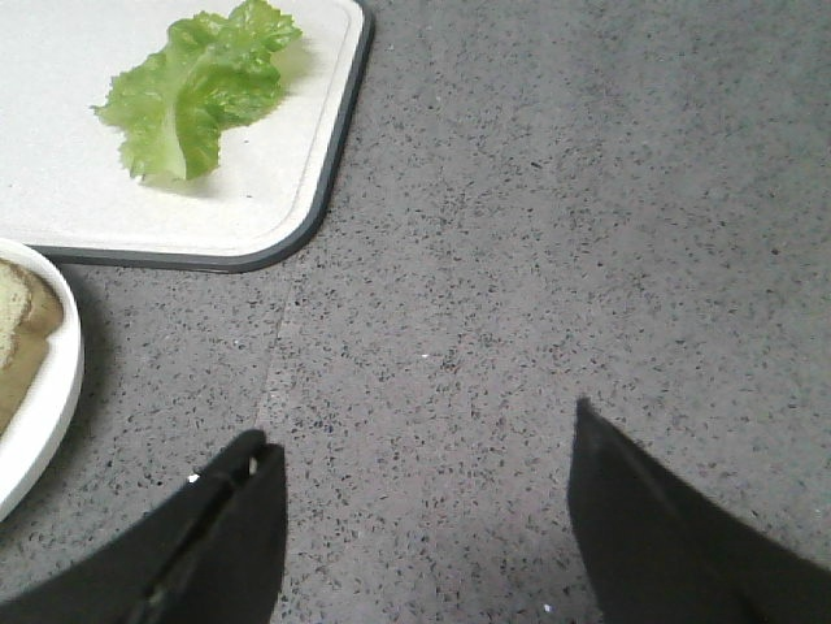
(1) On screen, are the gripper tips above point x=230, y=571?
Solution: yes
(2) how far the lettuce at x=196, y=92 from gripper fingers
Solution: roughly 33.9 cm
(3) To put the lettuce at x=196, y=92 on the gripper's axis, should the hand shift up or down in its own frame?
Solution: up
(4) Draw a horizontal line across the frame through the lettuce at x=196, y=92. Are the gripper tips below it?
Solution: yes
